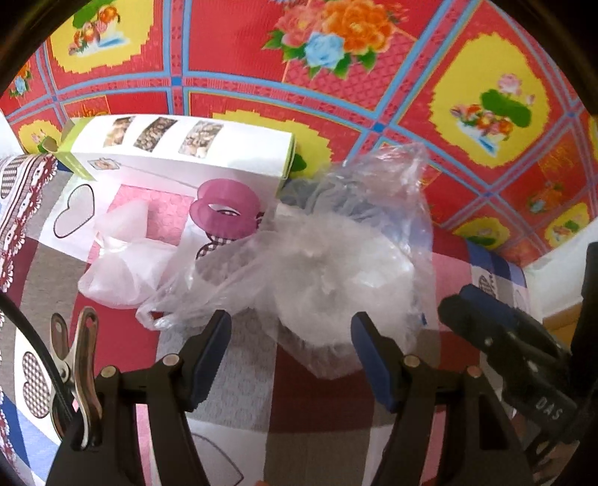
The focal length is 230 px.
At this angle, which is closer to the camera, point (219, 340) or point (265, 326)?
point (219, 340)

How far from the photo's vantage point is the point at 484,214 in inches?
7.36

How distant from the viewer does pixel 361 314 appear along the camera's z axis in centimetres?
10.7

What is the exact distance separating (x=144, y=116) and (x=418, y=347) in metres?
0.271

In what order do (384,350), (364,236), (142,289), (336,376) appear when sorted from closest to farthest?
(384,350) < (142,289) < (336,376) < (364,236)

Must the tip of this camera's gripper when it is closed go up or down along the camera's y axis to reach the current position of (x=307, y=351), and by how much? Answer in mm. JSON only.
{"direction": "down", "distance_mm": 24}

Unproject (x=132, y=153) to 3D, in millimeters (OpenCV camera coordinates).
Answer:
(-98, -64, 108)

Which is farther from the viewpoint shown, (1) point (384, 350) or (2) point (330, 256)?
(2) point (330, 256)

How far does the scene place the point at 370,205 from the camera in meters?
0.165

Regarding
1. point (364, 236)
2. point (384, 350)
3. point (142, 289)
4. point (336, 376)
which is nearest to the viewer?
point (384, 350)

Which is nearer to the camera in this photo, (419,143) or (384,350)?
(384,350)

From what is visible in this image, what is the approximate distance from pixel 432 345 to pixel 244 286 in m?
0.162

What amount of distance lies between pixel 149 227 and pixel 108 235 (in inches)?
1.38

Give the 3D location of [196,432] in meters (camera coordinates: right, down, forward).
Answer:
(-0.055, 0.106, 0.098)

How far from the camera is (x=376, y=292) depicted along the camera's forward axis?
0.159m

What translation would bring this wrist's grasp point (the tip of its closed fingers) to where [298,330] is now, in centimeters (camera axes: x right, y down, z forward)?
(0.6, 1.1, 0.3)

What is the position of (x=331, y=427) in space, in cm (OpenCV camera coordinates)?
(2.8, 11.2, 11.6)

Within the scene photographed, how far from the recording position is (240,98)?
0.126m

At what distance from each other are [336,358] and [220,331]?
76mm

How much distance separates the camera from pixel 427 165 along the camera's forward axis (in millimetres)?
155

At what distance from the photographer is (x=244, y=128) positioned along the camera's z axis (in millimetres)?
126

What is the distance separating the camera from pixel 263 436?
0.106 metres

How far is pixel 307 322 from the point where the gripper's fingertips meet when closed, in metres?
0.013

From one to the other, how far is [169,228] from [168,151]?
5.5 cm

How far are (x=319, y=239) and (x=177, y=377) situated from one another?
111 millimetres

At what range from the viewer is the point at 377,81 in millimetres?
103

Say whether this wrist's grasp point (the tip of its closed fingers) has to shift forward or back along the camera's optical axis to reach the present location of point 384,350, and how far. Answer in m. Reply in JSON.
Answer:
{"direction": "back", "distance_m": 0.049}
